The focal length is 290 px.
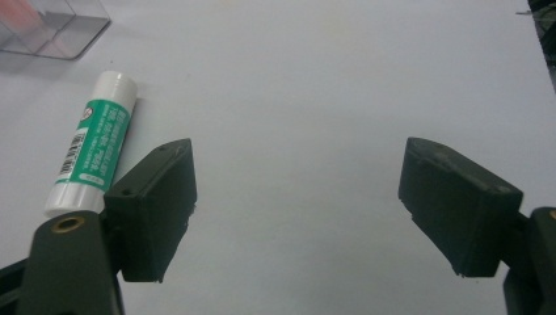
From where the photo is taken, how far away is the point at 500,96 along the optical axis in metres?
0.180

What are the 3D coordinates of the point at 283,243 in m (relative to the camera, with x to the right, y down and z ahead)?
(0.003, 0.043, 0.144)

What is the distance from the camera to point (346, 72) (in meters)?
0.203

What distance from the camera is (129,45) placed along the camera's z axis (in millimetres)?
243

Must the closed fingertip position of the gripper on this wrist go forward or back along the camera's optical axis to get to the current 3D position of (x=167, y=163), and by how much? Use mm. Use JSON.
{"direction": "back", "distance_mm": 32}

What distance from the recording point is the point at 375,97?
0.188m

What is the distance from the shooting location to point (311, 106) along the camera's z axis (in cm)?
18.9

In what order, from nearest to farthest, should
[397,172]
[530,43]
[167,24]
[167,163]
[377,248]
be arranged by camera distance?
[167,163], [377,248], [397,172], [530,43], [167,24]

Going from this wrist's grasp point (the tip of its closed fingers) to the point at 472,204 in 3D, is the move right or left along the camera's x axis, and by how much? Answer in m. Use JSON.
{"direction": "right", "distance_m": 0.039}

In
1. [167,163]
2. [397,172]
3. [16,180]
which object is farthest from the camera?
[16,180]

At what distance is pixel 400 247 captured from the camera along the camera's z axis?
138 millimetres

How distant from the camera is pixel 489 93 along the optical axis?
182 mm

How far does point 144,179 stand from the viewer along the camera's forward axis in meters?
0.073

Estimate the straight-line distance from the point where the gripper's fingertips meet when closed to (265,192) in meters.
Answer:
0.052

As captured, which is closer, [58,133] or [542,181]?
[542,181]

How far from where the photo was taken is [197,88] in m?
0.208

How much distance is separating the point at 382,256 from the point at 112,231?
4.61 inches

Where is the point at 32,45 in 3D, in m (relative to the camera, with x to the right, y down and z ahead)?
(-0.203, -0.093, 0.235)

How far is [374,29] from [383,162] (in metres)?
0.122

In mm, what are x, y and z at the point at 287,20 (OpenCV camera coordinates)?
(9, -116, 241)

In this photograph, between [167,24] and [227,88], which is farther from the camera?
[167,24]

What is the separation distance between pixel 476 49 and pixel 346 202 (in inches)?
6.16

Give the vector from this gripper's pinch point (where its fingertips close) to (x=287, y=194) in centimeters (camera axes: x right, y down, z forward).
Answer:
(-0.3, 1.4, 4.5)

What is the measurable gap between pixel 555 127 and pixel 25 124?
0.346 m

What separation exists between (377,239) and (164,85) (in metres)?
0.178

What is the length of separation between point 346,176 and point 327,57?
101mm

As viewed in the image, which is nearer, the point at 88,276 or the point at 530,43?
the point at 88,276
